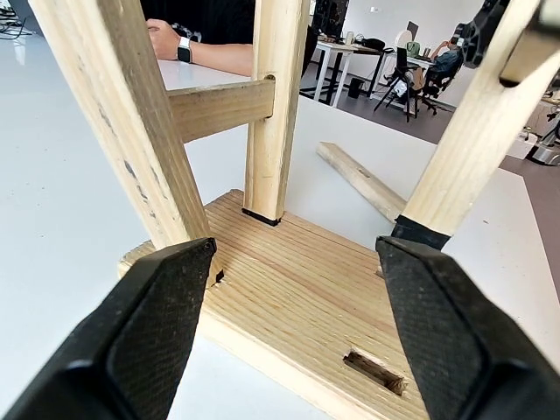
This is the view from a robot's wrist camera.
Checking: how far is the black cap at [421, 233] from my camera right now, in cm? 20.8 centimetres
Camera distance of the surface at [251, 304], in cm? 18.6 centimetres
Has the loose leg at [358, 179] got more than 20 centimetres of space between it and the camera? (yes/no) yes
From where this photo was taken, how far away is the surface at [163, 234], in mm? 147 millimetres
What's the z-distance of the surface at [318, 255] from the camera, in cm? 24.2 centimetres
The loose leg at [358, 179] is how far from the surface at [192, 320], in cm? 35.1 centimetres
